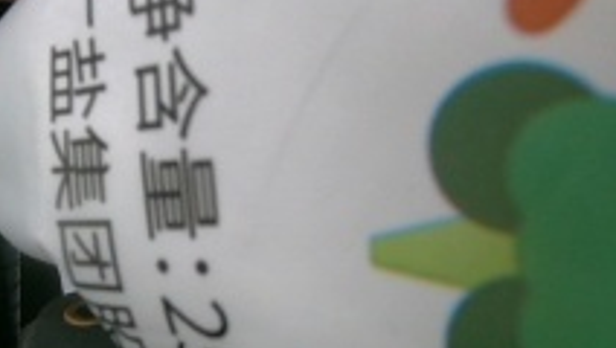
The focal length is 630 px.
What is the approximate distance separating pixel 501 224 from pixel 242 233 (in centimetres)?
2.6

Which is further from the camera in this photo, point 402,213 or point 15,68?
point 15,68

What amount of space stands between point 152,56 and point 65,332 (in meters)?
0.04

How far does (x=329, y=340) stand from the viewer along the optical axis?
0.06 m

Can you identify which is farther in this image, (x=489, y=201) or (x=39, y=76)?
(x=39, y=76)

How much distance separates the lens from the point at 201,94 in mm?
65

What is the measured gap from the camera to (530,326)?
5.4 centimetres

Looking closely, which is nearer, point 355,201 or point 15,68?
point 355,201

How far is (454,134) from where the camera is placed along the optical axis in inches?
2.14

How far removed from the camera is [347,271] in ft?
0.20

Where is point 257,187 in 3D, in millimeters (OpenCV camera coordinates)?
(-5, 1, 64)

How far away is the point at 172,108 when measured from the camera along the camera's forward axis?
0.220 ft

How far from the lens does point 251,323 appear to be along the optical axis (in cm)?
6.7

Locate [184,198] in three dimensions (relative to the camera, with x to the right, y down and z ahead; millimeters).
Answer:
(-13, 3, 68)

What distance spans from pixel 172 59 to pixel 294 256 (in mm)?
24

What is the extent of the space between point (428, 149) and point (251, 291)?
2.4 cm

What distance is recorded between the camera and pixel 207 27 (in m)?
0.06

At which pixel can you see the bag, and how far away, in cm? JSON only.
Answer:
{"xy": [454, 189], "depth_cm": 5.5}
